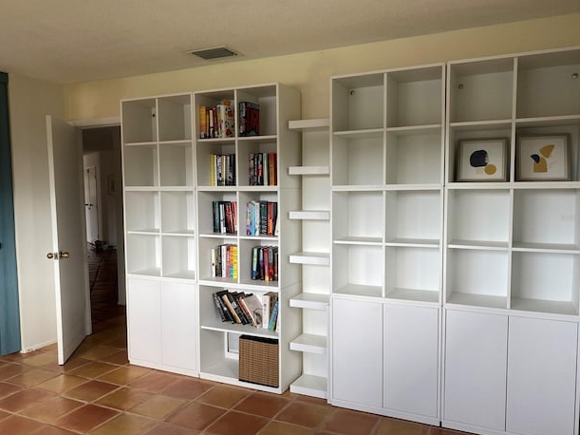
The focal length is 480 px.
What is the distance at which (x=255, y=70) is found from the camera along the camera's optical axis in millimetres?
3757

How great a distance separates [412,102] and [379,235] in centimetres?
94

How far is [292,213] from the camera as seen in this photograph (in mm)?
3428

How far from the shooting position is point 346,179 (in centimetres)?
340

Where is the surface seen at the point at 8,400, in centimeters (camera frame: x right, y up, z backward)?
(-200, -130, -341)

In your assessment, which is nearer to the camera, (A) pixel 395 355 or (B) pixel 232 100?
(A) pixel 395 355

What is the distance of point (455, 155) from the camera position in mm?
3067

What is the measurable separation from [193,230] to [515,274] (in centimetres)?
247

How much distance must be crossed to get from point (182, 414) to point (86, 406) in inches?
27.2

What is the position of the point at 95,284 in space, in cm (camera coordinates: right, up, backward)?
(-301, -103, -741)

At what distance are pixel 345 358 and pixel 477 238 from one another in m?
1.18

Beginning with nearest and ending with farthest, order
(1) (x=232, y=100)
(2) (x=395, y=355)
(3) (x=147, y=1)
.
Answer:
(3) (x=147, y=1), (2) (x=395, y=355), (1) (x=232, y=100)

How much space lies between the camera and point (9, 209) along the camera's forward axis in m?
4.21

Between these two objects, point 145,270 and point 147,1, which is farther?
point 145,270

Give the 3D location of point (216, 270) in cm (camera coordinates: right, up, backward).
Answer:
(-58, -42, -383)

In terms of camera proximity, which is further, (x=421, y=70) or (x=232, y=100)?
(x=232, y=100)

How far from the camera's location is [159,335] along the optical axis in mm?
3929

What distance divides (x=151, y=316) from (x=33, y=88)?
7.78ft

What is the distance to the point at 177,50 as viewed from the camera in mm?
3508

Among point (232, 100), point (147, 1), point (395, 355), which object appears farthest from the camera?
point (232, 100)

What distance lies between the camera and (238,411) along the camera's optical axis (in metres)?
3.23

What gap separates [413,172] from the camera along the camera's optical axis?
10.7ft

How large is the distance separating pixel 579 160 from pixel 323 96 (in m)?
1.71
